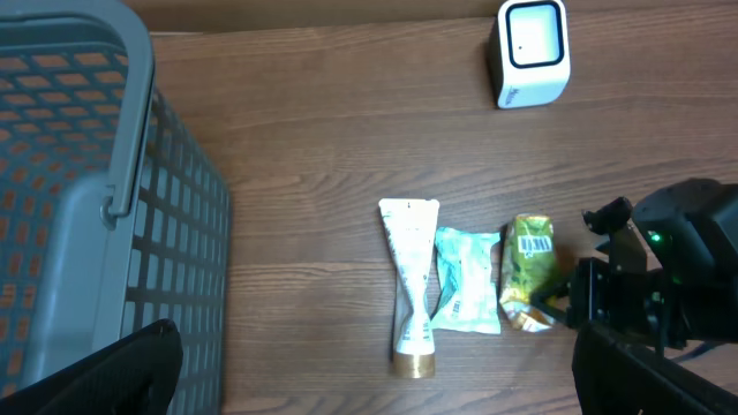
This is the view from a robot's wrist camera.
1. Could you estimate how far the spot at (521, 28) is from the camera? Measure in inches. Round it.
~19 inches
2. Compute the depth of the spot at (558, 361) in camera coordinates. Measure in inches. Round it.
~18 inches
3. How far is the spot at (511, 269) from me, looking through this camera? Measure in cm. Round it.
~44 centimeters
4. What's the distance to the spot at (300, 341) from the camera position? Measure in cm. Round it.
~47 centimeters
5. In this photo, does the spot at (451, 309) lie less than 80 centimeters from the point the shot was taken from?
Yes
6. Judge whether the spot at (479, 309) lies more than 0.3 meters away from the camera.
Yes
